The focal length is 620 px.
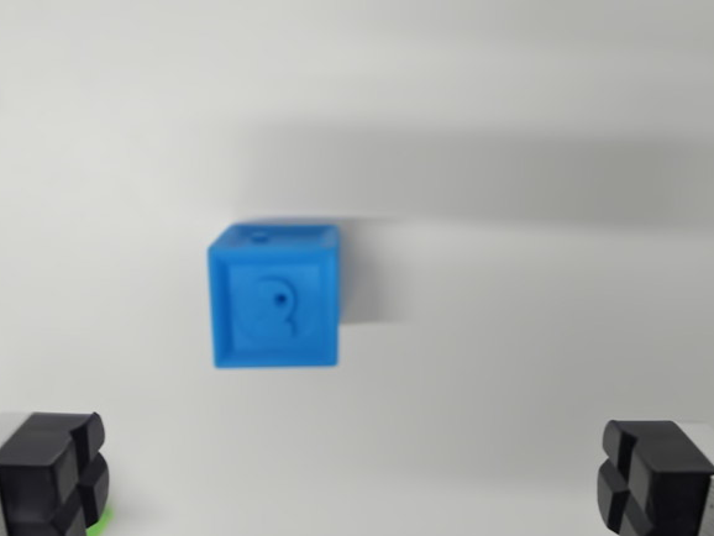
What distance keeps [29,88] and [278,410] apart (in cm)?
19.3

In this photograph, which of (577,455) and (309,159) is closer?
(309,159)

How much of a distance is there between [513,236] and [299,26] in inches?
5.52

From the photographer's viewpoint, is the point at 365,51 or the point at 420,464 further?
the point at 420,464

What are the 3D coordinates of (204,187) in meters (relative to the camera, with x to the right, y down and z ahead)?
(-0.072, -0.038, 0.299)

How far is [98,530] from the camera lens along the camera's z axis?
0.340 m

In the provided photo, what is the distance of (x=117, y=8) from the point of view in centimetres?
28.0

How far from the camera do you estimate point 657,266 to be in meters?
0.309

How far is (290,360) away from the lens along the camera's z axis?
26.7 cm

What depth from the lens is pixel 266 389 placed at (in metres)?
0.324

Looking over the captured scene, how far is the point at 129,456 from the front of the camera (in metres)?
0.332

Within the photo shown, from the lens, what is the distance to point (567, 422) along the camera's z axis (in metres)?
0.329

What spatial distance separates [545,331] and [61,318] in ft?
0.795

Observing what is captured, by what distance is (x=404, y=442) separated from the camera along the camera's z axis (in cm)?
33.1

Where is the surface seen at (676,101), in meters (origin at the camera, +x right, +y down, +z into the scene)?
(0.149, -0.078, 0.291)

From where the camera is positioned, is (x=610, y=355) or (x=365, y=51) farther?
(x=610, y=355)

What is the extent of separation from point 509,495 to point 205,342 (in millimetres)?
182

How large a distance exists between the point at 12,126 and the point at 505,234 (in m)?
0.236

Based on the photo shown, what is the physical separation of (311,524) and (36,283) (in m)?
0.189

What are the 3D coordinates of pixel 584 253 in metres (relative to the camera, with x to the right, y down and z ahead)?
(0.112, -0.007, 0.308)

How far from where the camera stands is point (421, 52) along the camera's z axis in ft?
0.937
